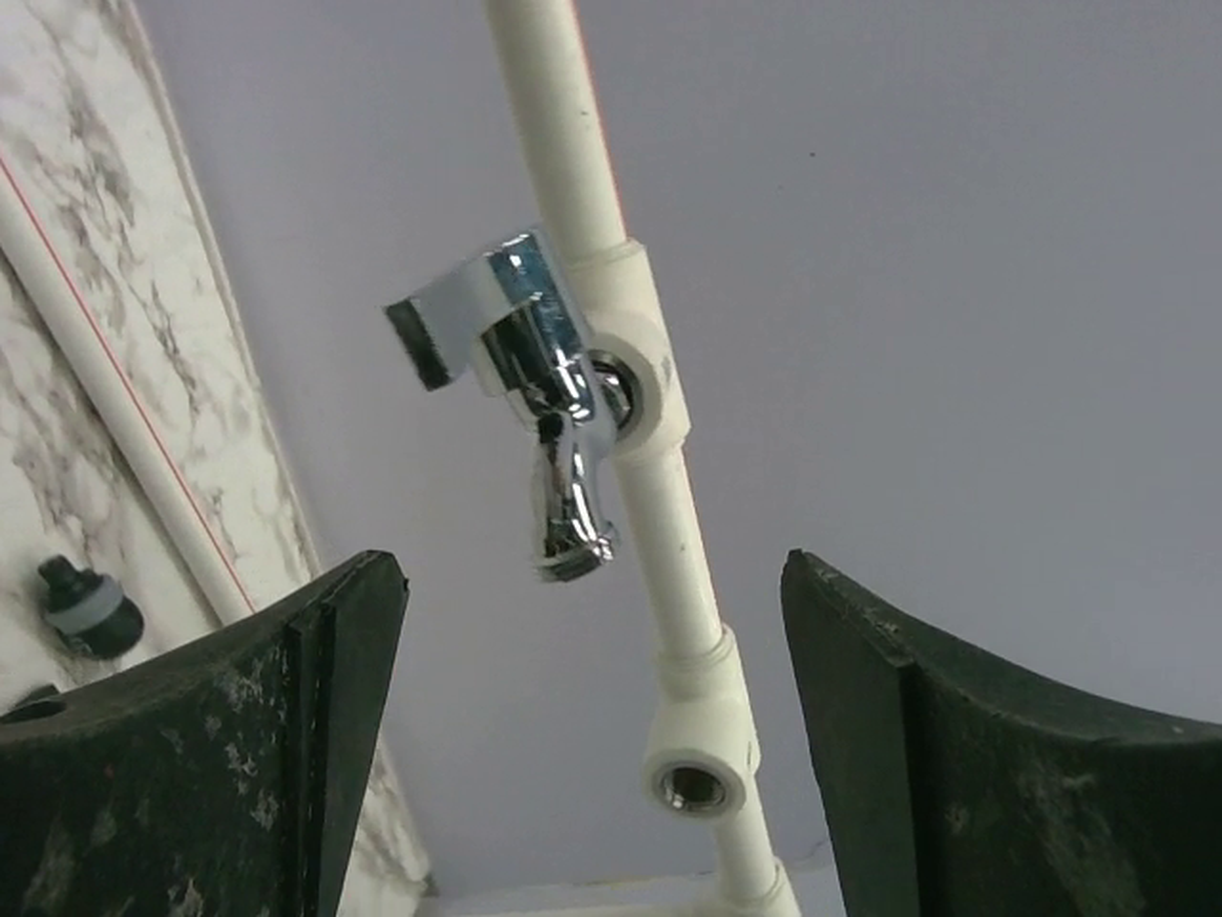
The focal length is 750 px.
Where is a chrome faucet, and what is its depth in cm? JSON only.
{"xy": [503, 316], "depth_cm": 14.5}
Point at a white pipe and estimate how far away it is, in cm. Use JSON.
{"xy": [27, 247], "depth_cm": 44.7}
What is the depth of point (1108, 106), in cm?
48.9
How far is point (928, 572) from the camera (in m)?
0.60
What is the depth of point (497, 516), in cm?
66.1
